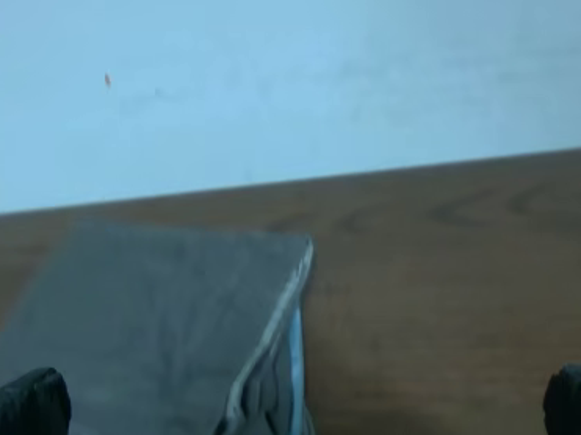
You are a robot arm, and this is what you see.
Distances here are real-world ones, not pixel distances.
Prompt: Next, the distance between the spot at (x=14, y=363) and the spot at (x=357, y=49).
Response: The spot at (x=14, y=363) and the spot at (x=357, y=49) are 46 centimeters apart.

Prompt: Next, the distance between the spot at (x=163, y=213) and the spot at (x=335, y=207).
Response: The spot at (x=163, y=213) and the spot at (x=335, y=207) are 22 centimeters apart.

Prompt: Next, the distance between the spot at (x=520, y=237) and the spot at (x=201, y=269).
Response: The spot at (x=520, y=237) and the spot at (x=201, y=269) are 35 centimeters apart.

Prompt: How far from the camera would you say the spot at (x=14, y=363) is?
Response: Seen from the camera, the spot at (x=14, y=363) lies at a depth of 40 centimeters.

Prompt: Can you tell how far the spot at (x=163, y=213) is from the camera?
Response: The spot at (x=163, y=213) lies at roughly 66 centimeters from the camera.

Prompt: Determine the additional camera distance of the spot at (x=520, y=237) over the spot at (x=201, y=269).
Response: The difference in camera distance, the spot at (x=520, y=237) minus the spot at (x=201, y=269), is 10 centimeters.

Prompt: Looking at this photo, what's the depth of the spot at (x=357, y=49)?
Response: The camera sees the spot at (x=357, y=49) at a depth of 58 centimeters.

